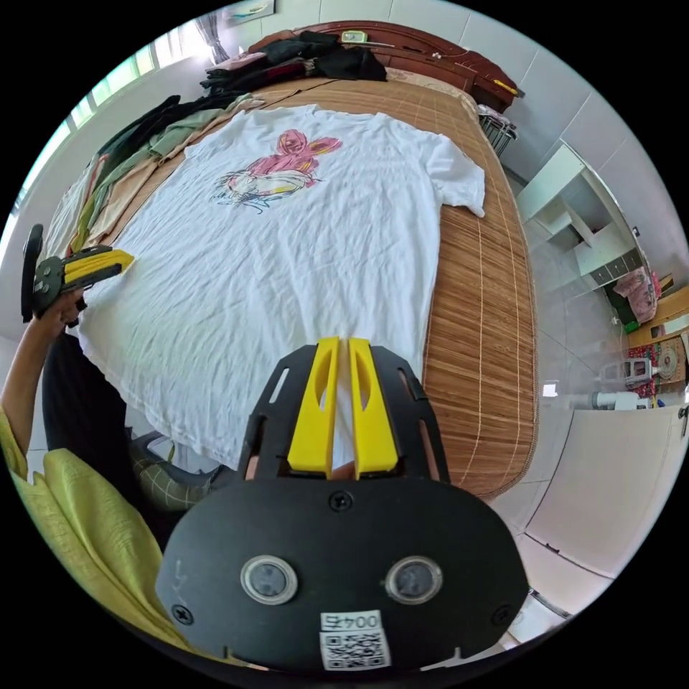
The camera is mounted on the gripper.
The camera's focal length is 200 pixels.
pixel (408, 232) or pixel (308, 312) in front: Pixel (308, 312).
pixel (464, 301) / pixel (408, 232) distance: 11.7 centimeters.
distance from pixel (308, 312) to pixel (477, 358): 19.6 centimeters.
pixel (445, 354) camera depth: 20.0 centimeters.
range to pixel (464, 301): 22.2 centimeters.
pixel (182, 298) depth from viewpoint: 19.0 centimeters.
